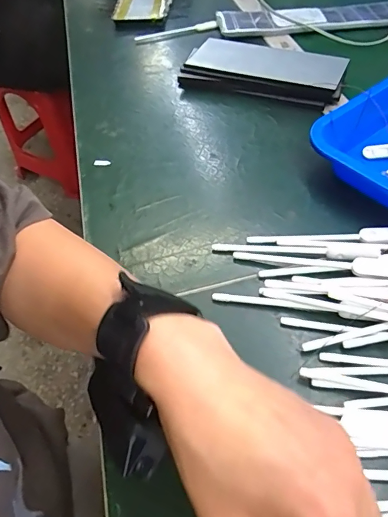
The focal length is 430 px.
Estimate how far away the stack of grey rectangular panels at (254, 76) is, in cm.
57.4
